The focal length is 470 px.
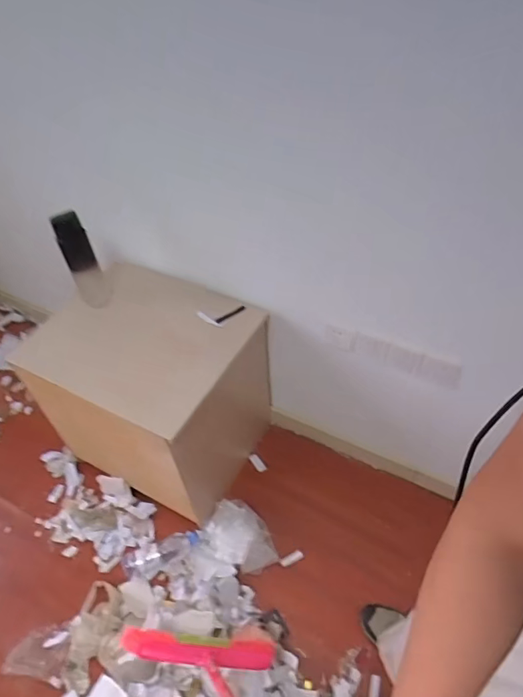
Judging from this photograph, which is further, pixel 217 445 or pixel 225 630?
pixel 217 445

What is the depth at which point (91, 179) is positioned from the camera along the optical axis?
1203 millimetres

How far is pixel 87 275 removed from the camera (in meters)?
1.26

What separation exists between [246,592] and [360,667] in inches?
13.45

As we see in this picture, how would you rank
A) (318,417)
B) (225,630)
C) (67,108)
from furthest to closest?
1. (318,417)
2. (225,630)
3. (67,108)

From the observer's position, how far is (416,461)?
4.717ft

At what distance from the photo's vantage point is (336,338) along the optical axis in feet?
4.11

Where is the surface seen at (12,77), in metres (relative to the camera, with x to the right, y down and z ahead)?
(-0.509, -0.553, 0.966)

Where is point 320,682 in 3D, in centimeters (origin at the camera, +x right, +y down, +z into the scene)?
(14.6, 83.3, 117.7)

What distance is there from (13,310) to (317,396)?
1519 mm

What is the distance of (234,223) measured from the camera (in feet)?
3.65

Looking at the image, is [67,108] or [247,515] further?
[247,515]

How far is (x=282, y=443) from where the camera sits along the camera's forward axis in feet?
5.38

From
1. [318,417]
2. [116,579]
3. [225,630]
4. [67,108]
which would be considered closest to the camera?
[67,108]

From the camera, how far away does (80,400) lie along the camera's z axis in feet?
3.75

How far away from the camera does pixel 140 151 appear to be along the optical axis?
3.324 feet

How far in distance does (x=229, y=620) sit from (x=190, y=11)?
4.240ft

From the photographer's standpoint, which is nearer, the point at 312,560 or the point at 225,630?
the point at 225,630

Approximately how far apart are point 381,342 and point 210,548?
2.547 ft

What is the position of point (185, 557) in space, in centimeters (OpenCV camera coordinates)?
(-22.0, 60.5, 136.7)

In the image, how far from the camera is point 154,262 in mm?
1441

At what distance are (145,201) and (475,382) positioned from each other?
0.94 metres

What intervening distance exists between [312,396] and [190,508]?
1.609ft
